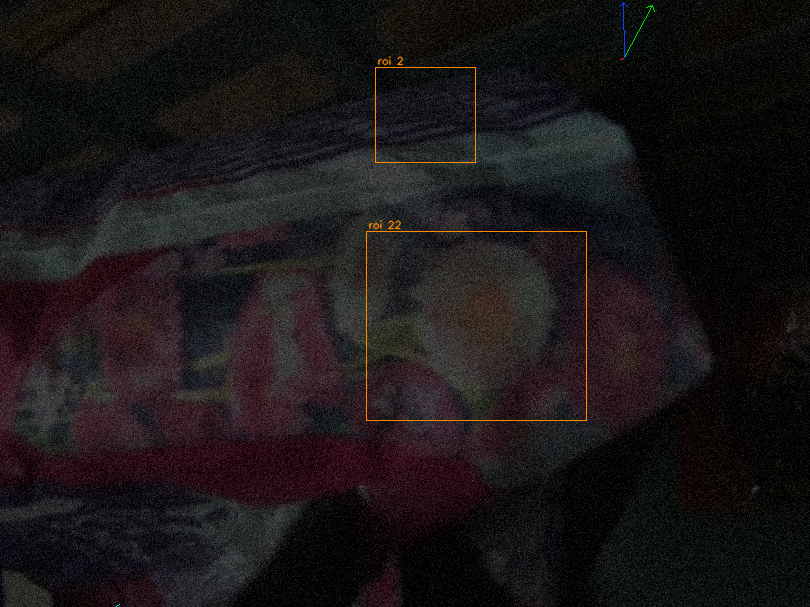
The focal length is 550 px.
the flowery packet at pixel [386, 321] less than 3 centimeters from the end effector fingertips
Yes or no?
no

